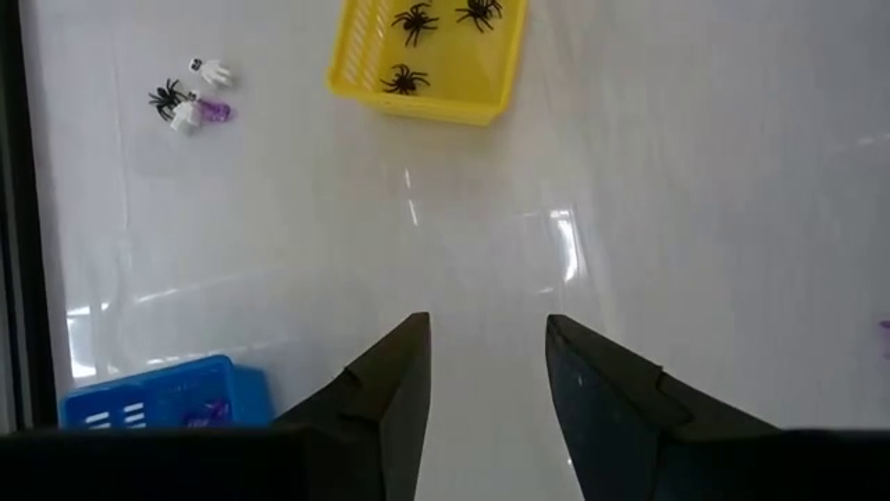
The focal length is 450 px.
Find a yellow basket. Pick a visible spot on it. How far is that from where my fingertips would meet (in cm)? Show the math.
Where the fingertips would meet: at (490, 333), depth ≈ 11.0 cm
Yellow basket: at (467, 57), depth ≈ 32.3 cm
Ahead = object depth - fingertip depth = 32.3 - 11.0 = 21.3 cm
Right of the fingertips ≈ 0.4 cm
Down from the fingertips ≈ -16.1 cm
Total distance = sqrt(ahead^2 + right^2 + down^2) = sqrt(21.3^2 + 0.4^2 + (-16.1)^2) = 26.7 cm
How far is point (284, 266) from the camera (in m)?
0.323
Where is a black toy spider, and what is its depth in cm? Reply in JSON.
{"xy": [409, 21], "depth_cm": 33.0}
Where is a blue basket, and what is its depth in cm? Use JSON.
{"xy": [209, 391], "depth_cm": 31.5}
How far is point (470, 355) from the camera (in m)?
0.303
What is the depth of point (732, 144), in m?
0.299
